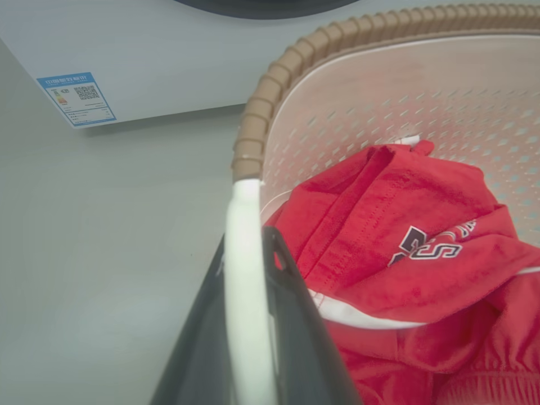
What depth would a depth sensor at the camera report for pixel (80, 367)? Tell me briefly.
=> The estimated depth of pixel (80, 367) from the camera is 33.4cm.
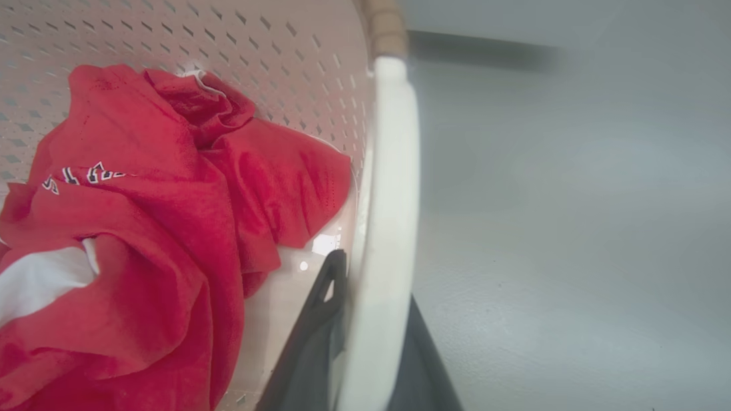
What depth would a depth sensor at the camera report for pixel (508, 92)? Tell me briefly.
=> The estimated depth of pixel (508, 92) from the camera is 24.2cm.
